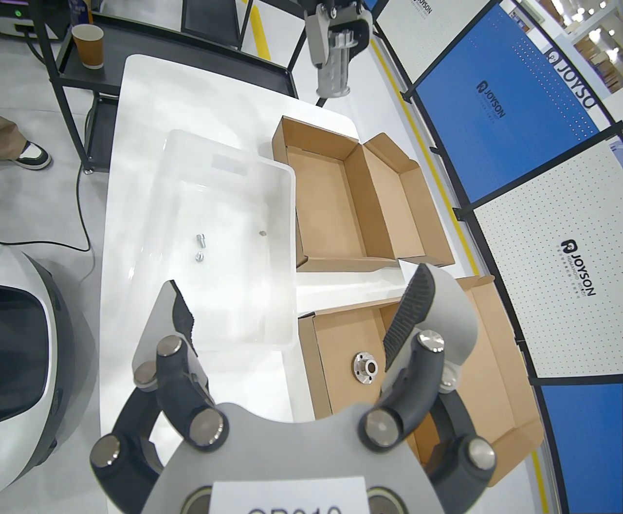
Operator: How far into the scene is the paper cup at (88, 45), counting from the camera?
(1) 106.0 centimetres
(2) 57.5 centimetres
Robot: 2
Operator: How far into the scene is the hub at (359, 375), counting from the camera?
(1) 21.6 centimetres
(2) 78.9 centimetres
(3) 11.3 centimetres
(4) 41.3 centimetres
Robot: 4
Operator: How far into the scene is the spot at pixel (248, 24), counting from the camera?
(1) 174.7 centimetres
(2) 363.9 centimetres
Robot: 1
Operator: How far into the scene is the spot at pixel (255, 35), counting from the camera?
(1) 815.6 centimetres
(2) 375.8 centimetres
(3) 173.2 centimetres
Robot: 3
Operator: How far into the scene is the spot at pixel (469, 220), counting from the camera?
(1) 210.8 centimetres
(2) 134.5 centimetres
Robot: 1
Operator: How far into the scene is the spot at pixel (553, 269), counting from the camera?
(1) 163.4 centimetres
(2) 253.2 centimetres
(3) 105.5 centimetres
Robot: 1
